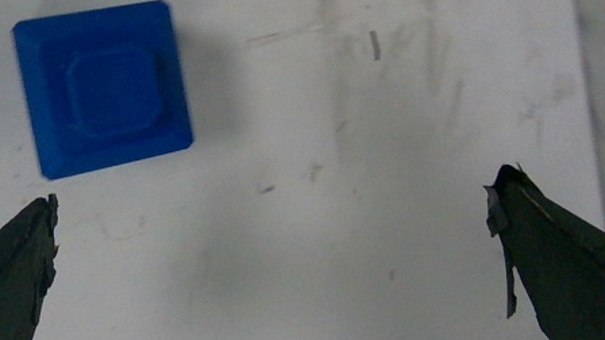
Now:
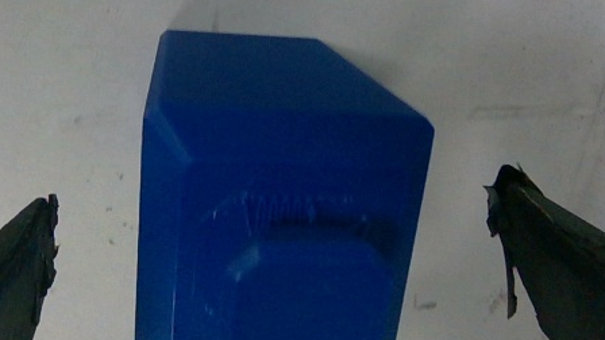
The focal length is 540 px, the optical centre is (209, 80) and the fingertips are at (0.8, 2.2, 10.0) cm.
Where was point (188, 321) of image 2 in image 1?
[65, 139]
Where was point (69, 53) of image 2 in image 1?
out of view
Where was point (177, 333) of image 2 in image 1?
[62, 149]
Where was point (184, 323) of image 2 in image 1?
[60, 138]
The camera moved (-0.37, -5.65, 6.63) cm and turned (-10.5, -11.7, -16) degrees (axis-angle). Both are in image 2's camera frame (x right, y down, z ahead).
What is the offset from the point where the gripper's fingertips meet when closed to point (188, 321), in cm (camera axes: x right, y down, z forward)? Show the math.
In image 1: (65, 139)
Lens distortion: small
Without the rotation = (65, 139) rotated by (10.5, 11.7, 16) degrees = (181, 15)
Disparity in y = 15 - 321 = -306 px
Pixels from centre = 15 - 80 = -65 px
Depth = (focal length * move down - pixels from centre * move ahead) / disparity = (540 * (-5.65) - (-65) * 6.63) / (-306) = (-3051 - (-430.95)) / (-306) = -2620.05 / (-306) = 8.6 cm
Right of the camera = (x - centre x) * depth / focal length = (188 - 209) * 8.6 / 540 = -0.3 cm
Down from the camera = (y - centre y) * depth / focal length = (321 - 80) * 8.6 / 540 = 3.8 cm
Offset = (right, down, depth) - fingertips = (-0.3, 3.8, 8.6) - (0.8, 2.2, 10.0) = (-1.1, 1.6, -1.4) cm
Between the fingers? yes
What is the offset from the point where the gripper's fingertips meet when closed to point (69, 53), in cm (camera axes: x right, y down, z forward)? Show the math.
In image 1: out of view, so can't triangulate
Depth ~ 14.7 cm
Right of the camera = (x - centre x) * depth / focal length = (69 - 209) * 14.7 / 540 = -3.8 cm
Down from the camera = (y - centre y) * depth / focal length = (53 - 80) * 14.7 / 540 = -0.7 cm
Offset = (right, down, depth) - fingertips = (-3.8, -0.7, 14.7) - (0.8, 2.2, 10.0) = (-4.6, -2.9, 4.7) cm
Between the fingers? no
